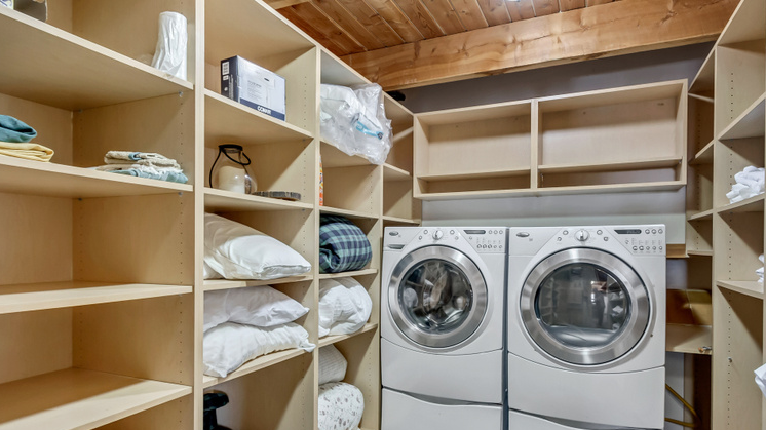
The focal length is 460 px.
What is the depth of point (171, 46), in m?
1.379
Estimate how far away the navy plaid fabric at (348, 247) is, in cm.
223.6
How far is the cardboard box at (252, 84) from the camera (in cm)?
176.8
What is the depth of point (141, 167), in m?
1.319
